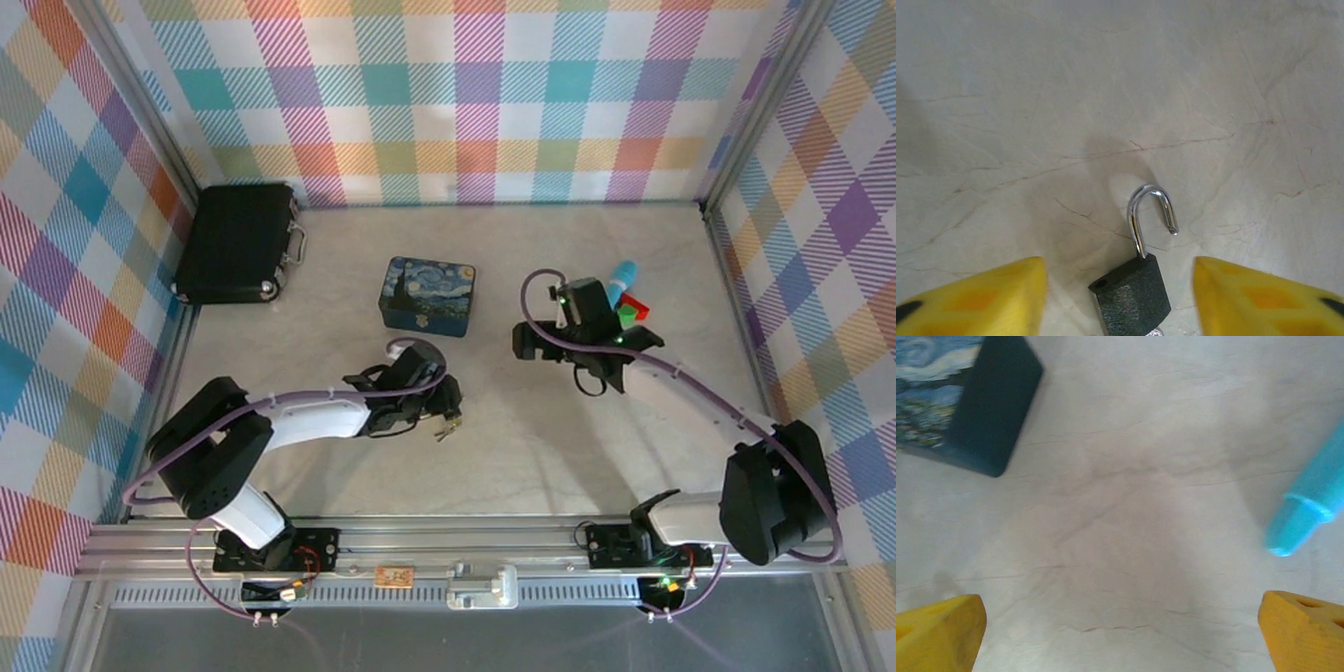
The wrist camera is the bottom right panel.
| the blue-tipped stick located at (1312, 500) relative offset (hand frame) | right 0.12m, then up 0.00m, then forward 0.09m |
